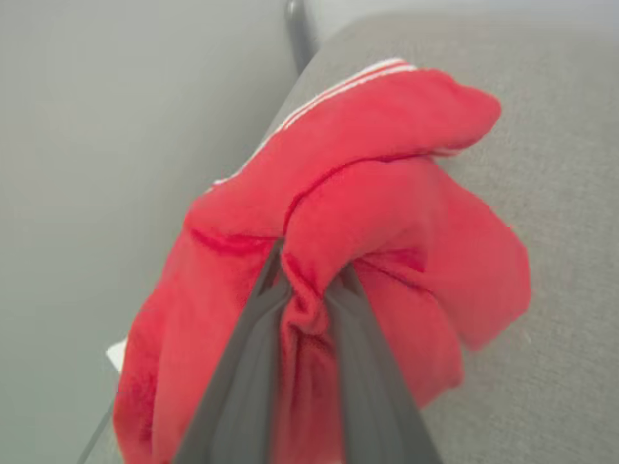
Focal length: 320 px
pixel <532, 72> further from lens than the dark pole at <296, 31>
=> nope
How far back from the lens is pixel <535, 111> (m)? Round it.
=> Maybe 0.23 metres.
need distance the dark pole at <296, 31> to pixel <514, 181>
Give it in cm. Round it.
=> Around 46 centimetres.
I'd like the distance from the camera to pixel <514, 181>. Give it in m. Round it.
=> Pixel <514, 181> sits about 0.21 metres away.
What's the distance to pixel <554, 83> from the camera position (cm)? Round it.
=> Depth: 24 centimetres.
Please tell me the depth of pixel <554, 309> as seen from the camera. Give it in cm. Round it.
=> Looks like 18 centimetres.
